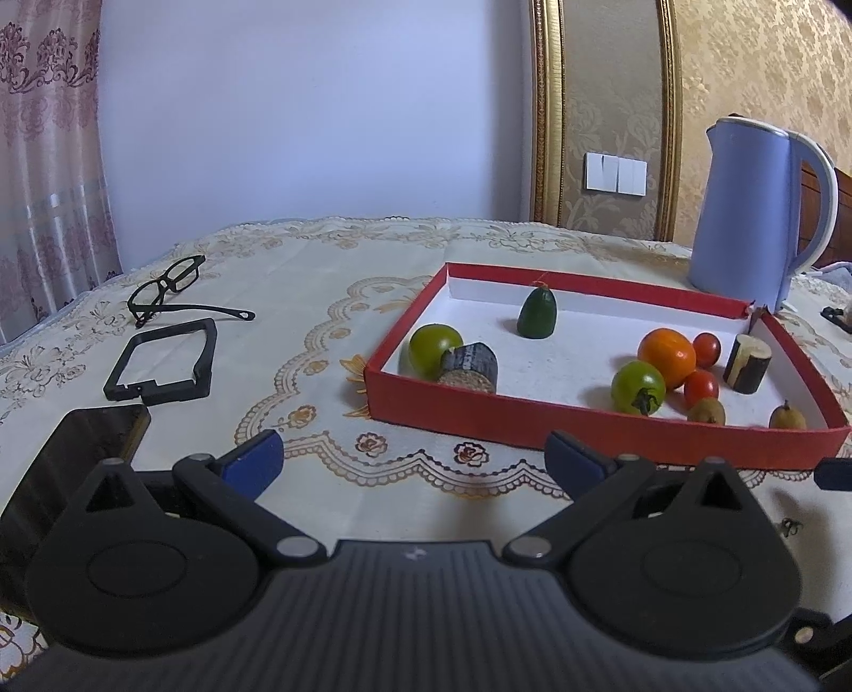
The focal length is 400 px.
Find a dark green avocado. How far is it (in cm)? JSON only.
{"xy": [537, 320], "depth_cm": 29.0}
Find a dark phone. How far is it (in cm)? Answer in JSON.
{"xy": [90, 436], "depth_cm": 18.3}
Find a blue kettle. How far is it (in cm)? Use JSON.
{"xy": [746, 255], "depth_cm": 33.6}
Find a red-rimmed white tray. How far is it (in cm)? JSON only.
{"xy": [554, 380], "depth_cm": 24.8}
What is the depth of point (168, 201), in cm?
93.1
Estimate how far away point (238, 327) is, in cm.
33.0
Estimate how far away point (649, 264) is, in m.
0.48
